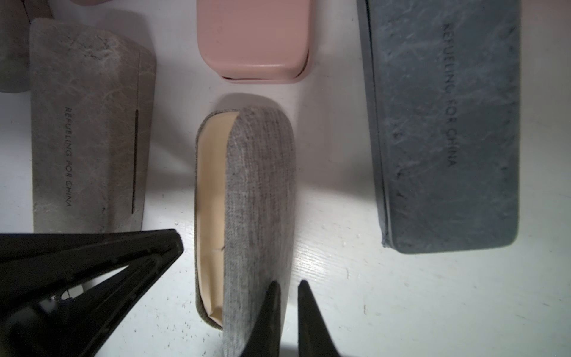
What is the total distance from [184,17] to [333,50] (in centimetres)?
11.0

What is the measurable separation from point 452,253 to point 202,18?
8.76 inches

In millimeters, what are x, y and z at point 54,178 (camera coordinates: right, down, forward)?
(-165, 1, 143)

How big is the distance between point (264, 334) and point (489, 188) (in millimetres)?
131

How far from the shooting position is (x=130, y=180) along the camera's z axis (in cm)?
15.0

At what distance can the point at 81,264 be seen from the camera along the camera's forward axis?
0.075 meters

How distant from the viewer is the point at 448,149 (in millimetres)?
107

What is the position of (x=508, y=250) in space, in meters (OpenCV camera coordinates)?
(0.157, 0.049, 0.141)

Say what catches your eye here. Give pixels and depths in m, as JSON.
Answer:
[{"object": "blue-grey case", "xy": [445, 123], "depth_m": 0.106}, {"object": "taupe leather-look case", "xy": [89, 132], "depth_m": 0.134}]

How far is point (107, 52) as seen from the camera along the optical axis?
0.123 meters

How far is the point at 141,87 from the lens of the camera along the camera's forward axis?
144mm

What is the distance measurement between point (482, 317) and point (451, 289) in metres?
0.031

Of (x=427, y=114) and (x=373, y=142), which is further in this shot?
(x=373, y=142)

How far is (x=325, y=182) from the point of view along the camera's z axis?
0.494 ft

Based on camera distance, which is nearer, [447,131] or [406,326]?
[447,131]

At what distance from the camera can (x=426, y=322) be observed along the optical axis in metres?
0.157

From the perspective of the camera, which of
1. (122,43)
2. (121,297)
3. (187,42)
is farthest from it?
(187,42)

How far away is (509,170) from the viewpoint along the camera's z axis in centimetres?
10.4
